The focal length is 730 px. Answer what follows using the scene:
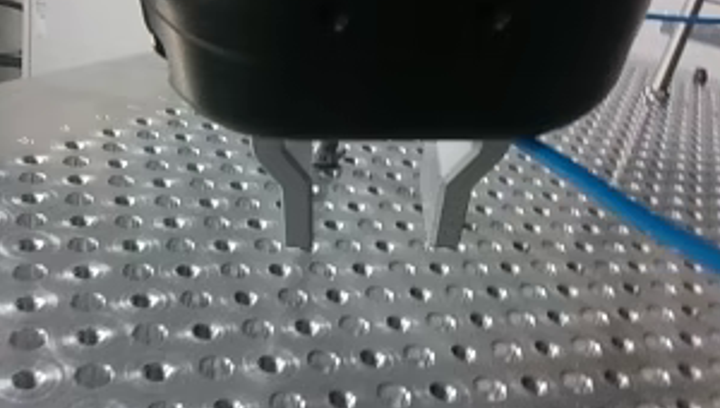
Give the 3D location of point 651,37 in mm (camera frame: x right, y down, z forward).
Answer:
(422, -243, 1087)

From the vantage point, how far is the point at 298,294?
21.5 cm

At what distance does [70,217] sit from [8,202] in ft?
0.065

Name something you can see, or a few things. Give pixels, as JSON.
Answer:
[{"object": "cable", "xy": [666, 234]}]

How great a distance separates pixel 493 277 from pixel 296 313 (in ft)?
0.252

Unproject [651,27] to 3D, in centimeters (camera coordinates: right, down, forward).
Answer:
(42.0, -25.5, 108.2)

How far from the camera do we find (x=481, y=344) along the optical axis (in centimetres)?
21.3

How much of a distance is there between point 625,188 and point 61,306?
0.881 feet

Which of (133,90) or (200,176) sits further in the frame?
(133,90)

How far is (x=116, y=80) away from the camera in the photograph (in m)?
0.337

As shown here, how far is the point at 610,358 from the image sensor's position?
0.222 meters

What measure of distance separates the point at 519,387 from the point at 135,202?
134 millimetres

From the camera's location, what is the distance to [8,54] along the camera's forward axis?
1.876 metres

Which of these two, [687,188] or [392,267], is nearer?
[392,267]

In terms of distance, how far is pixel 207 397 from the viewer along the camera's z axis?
0.550ft

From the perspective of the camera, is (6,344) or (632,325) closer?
(6,344)

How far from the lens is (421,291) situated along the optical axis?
23.2 cm

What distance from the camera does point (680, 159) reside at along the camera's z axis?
1.378 ft
